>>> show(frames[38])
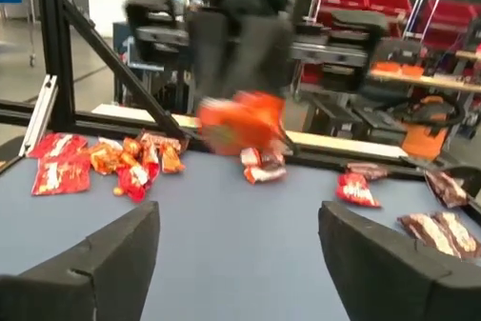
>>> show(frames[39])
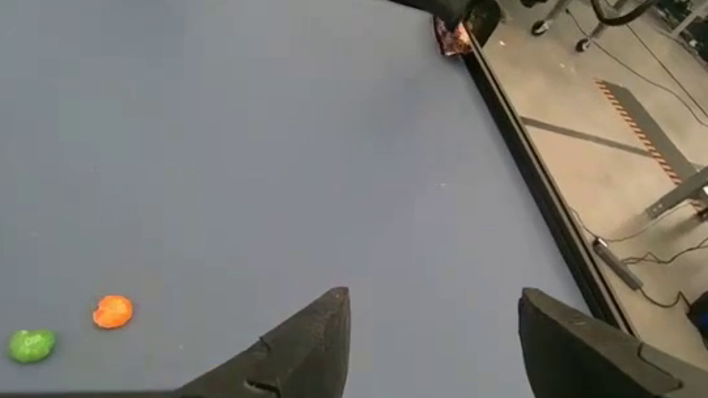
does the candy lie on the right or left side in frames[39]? Left.
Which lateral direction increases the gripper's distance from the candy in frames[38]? Left.
